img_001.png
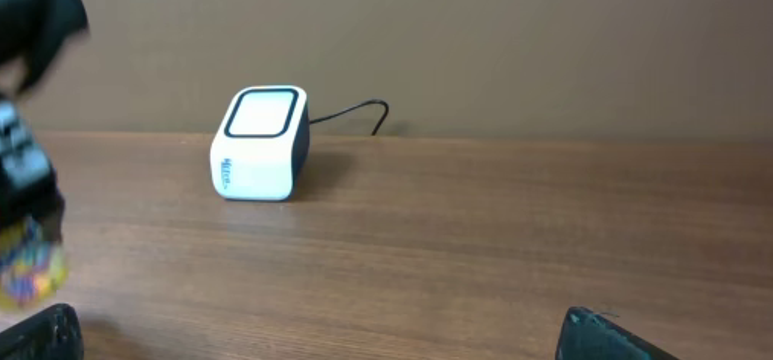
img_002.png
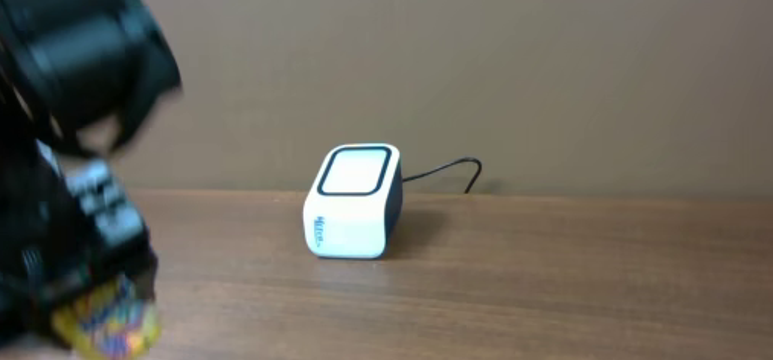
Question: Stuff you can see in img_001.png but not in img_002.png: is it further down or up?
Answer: Down

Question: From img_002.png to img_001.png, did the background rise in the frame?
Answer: Yes

